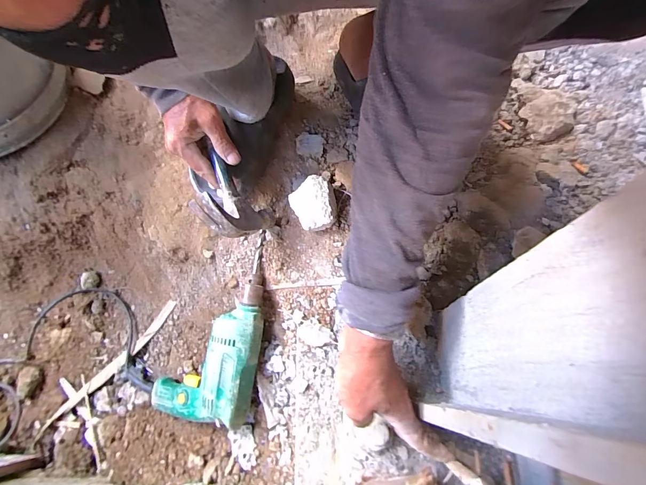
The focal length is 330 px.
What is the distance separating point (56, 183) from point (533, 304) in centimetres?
73.5

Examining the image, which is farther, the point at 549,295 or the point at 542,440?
the point at 549,295

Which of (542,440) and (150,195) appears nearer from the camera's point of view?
(542,440)

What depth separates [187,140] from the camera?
426mm

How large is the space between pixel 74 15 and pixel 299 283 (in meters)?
0.377

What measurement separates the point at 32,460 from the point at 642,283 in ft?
2.882

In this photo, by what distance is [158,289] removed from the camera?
59.6cm

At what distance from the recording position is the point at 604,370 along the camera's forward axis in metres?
0.158

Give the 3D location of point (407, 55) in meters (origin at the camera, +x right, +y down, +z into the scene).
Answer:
(0.056, -0.123, 0.217)

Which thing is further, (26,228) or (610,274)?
(26,228)

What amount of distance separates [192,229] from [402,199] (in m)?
0.394

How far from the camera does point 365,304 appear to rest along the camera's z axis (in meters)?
0.284

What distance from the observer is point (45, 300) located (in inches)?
25.23

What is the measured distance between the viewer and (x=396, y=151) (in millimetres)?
248

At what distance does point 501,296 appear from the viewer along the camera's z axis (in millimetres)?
252

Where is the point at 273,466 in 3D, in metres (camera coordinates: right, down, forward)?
(-0.069, 0.308, 0.454)

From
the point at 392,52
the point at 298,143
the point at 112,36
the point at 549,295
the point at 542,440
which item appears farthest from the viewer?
the point at 298,143

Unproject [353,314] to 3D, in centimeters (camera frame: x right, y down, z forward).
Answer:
(2.7, 6.4, 29.3)

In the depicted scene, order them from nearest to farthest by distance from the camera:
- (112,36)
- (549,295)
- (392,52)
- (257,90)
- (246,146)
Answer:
(112,36) → (549,295) → (392,52) → (257,90) → (246,146)

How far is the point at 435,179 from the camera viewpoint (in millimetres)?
248

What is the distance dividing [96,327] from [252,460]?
15.42 inches

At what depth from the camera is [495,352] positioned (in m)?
0.263

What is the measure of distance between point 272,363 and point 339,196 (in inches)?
10.65
